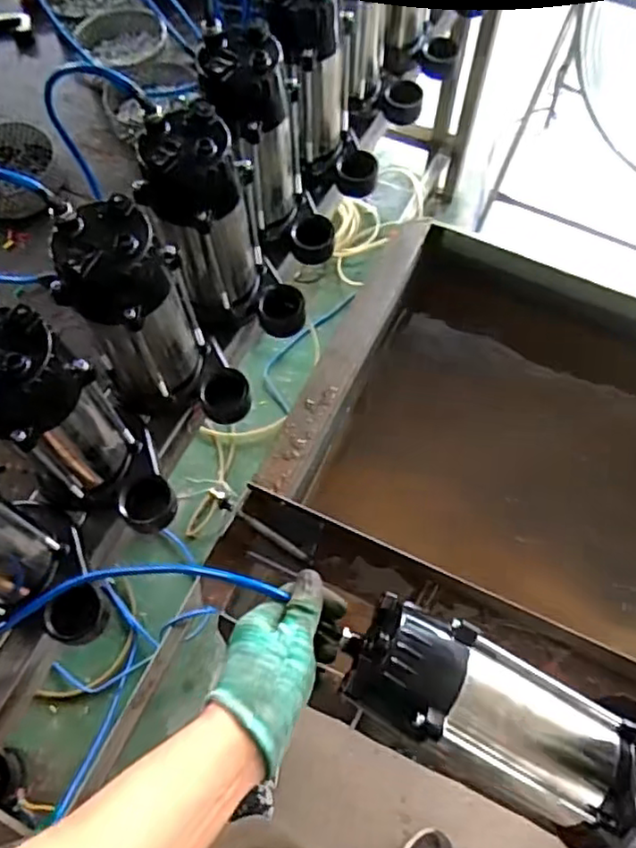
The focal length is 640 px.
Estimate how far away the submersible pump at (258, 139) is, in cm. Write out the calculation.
Edges: (232, 28), (276, 256)
Actual span ≈ 26.3 cm
Span in pixels = √((276 - 232)² + (256 - 28)²) = 232 px
Depth = focal length × actual span / span in pixels = 640 × 26.3 / 232 = 72.6 cm
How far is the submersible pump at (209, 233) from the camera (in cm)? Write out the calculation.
Edges: (175, 108), (279, 338)
Actual span ≈ 26.4 cm
Span in pixels = √((279 - 175)² + (338 - 108)²) = 252 px
Depth = focal length × actual span / span in pixels = 640 × 26.4 / 252 = 67.0 cm
